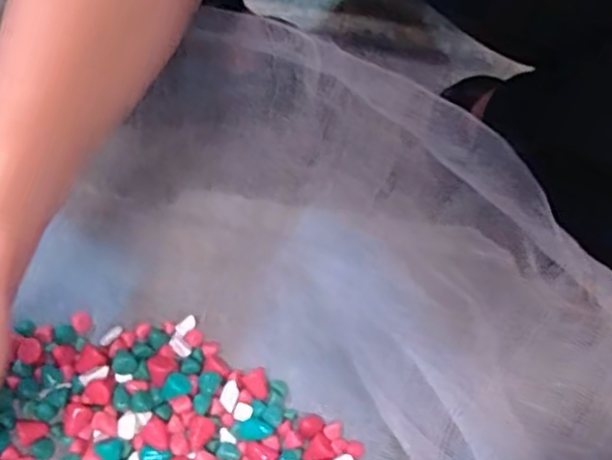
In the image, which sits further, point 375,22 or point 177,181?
point 375,22

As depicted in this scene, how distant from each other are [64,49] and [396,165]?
16.6 cm

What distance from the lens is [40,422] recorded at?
13.52 inches

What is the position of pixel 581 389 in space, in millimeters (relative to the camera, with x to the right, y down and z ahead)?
(125, 73, 300)

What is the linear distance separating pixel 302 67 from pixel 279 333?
5.59 inches

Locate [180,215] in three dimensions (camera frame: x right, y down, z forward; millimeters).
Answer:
(-75, -7, 403)

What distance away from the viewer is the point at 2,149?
0.906 feet

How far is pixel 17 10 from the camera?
0.956ft

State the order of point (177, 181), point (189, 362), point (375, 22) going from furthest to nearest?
1. point (375, 22)
2. point (177, 181)
3. point (189, 362)

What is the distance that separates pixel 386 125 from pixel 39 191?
0.569 feet

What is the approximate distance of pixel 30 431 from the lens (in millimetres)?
341

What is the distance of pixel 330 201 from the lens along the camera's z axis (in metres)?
0.367

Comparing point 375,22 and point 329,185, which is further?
point 375,22

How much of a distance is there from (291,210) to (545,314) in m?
0.145

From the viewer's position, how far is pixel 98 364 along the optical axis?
0.351 metres

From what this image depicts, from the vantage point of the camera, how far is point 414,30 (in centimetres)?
64.8

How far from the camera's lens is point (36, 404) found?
13.81 inches

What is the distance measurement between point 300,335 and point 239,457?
0.072 m

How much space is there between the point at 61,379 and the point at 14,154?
0.137m

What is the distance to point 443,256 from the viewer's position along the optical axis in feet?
1.175

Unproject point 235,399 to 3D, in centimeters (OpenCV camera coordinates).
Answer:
(-3.8, 9.2, 34.9)

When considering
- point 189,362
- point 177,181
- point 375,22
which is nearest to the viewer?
point 189,362
